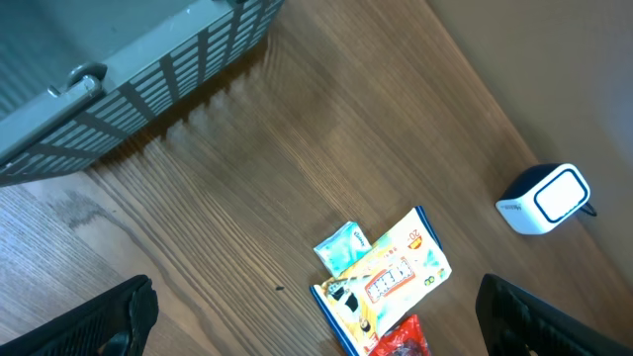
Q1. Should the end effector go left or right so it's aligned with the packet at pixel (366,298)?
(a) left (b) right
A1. b

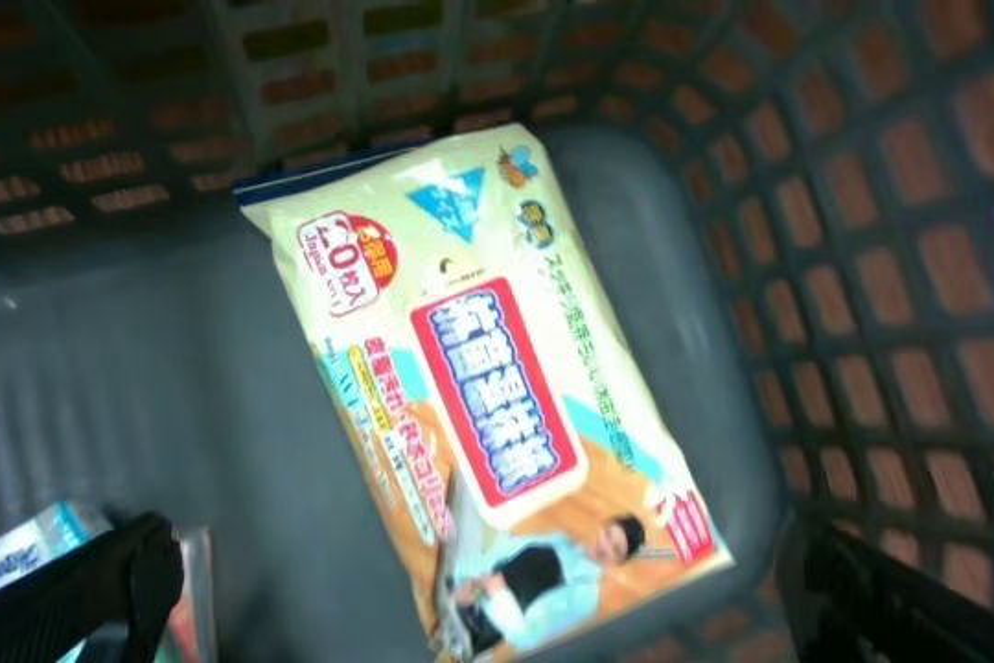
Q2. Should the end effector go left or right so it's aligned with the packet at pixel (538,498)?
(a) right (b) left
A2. a

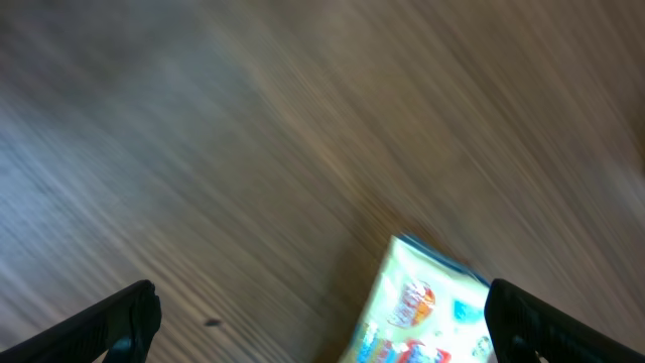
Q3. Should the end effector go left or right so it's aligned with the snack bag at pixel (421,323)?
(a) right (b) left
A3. a

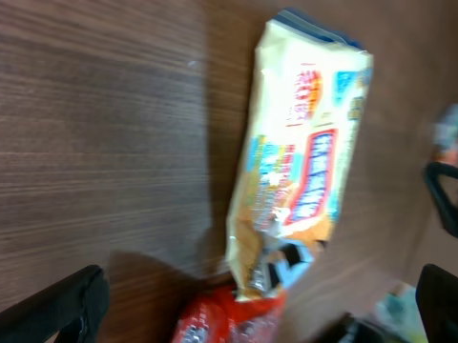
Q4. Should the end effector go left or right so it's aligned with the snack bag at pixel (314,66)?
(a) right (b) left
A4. a

